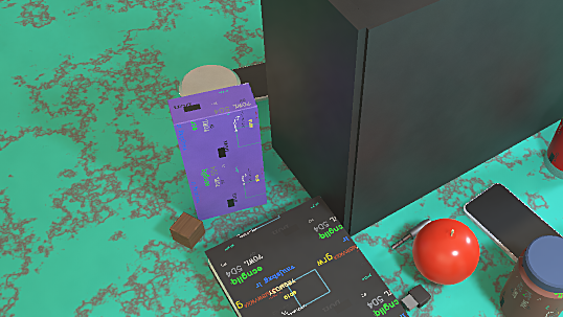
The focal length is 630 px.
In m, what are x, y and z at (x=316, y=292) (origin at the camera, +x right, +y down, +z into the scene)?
(0.038, 0.146, 0.677)

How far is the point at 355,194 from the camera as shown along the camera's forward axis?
68.7 cm

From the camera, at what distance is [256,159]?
721 millimetres

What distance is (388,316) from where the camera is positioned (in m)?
0.655

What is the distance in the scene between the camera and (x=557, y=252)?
0.609 metres

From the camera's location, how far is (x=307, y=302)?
2.199 feet

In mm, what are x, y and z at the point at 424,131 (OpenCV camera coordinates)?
(156, -30, 672)

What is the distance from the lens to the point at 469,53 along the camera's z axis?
61.2cm

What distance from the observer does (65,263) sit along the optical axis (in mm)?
753

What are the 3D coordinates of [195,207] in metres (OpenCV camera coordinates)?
(-0.107, 0.062, 0.794)

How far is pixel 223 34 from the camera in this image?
999 mm

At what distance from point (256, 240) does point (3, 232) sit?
307mm

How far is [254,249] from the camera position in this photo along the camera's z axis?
715mm
